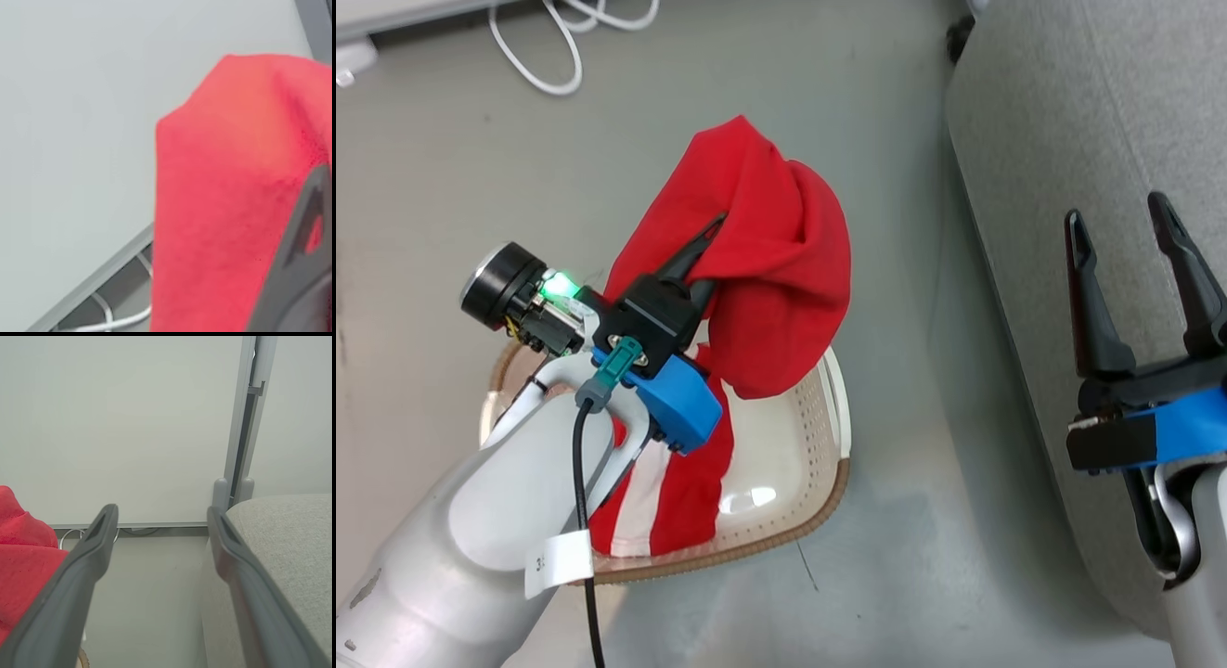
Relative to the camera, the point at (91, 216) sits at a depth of 63.4cm.
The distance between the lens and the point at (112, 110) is 60.0cm.
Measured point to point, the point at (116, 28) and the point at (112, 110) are 8.2cm apart.
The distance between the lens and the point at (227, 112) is 12.9cm.
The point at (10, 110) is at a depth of 55.4cm.
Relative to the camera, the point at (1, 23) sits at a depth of 52.4cm.
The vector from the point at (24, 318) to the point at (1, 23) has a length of 29.6cm.
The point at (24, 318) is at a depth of 63.6cm.
